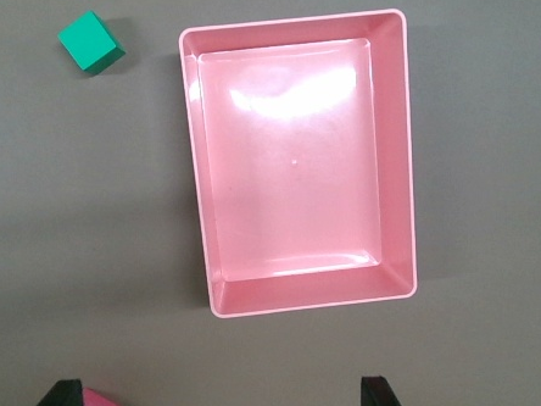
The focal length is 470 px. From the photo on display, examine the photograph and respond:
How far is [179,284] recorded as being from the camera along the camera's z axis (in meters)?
0.633

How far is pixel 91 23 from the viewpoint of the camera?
0.527m

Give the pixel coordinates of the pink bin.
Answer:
[394, 151]

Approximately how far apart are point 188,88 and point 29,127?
0.237 m

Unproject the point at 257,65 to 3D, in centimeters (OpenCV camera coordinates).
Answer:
(-1.7, -17.2, 59.5)

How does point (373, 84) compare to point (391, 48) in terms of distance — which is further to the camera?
point (373, 84)

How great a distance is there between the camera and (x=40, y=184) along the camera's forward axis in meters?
0.600

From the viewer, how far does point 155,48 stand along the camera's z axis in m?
0.584

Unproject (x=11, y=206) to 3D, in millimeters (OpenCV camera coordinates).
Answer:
(-339, 5, 601)

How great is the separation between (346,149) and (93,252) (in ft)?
1.186

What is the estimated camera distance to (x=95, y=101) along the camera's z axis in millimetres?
589

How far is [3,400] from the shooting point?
64.2cm

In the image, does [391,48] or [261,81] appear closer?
[391,48]

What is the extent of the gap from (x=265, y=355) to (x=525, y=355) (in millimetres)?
378

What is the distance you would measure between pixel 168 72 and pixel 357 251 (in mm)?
340

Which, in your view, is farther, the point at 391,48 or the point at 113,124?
the point at 113,124

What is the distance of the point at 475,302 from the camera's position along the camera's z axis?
0.667 meters

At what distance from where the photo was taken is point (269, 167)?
2.022ft
